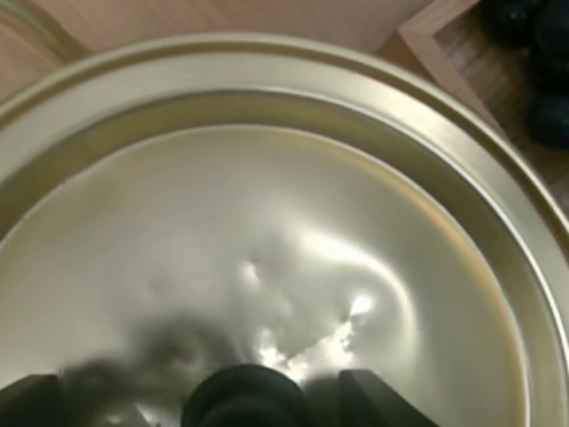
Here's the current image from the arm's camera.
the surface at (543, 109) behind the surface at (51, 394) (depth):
67 mm
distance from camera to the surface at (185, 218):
129 mm
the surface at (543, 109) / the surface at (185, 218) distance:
119 mm
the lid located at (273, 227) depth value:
130 mm
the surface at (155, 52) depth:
127 mm
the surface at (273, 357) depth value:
128 mm
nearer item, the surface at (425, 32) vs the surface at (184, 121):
the surface at (184, 121)
